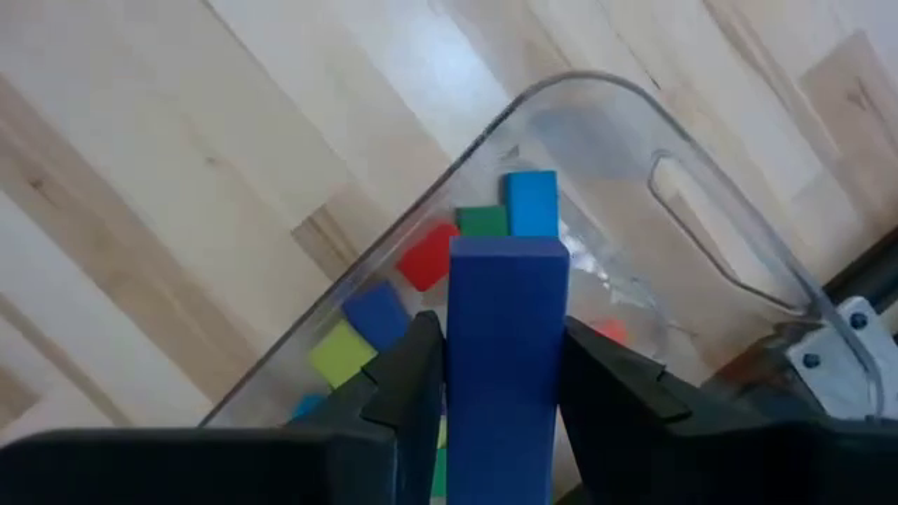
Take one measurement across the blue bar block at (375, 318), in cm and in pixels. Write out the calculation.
True size: about 2.6 cm
Opposite edges: (357, 330), (401, 303)
Size in pixels = sqrt((401 - 357)^2 + (330 - 303)^2) = 52 px
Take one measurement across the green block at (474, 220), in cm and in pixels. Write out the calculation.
True size: about 2.5 cm
Opposite edges: (456, 220), (507, 220)
Size in pixels = 507 - 456 = 51 px
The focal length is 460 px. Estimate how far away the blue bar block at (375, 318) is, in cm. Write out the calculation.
Distance from the camera = focal length * true size / size in pixels = 460 * 2.6 / 52 = 23.0 cm
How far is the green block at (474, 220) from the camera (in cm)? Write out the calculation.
Distance from the camera = focal length * true size / size in pixels = 460 * 2.5 / 51 = 22.5 cm
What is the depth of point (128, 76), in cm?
21.6
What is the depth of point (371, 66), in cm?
22.6
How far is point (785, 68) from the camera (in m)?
0.246
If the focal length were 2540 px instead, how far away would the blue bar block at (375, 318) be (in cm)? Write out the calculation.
Distance from the camera = focal length * true size / size in pixels = 2540 * 2.6 / 52 = 127.0 cm
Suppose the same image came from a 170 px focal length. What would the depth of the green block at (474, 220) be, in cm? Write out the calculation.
Distance from the camera = focal length * true size / size in pixels = 170 * 2.5 / 51 = 8.3 cm
